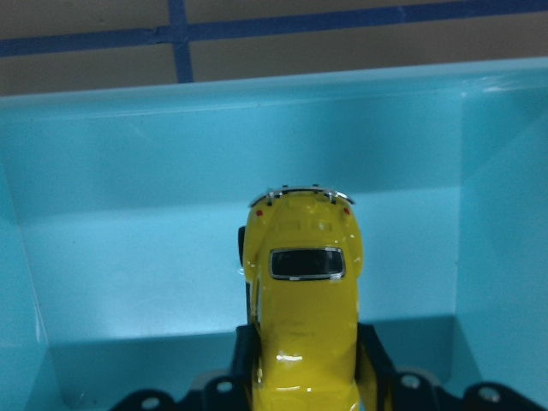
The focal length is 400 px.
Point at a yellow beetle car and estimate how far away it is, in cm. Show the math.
Pixel: (301, 250)
Edges: (248, 298), (357, 298)
Apparent size = 357 − 248 = 109 px
Physical size ≈ 4.0 cm
Depth = focal length × physical size / apparent size = 400 × 4.0 / 109 = 14.7 cm
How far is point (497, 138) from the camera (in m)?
0.241
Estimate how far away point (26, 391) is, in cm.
26.9
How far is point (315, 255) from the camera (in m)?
0.142
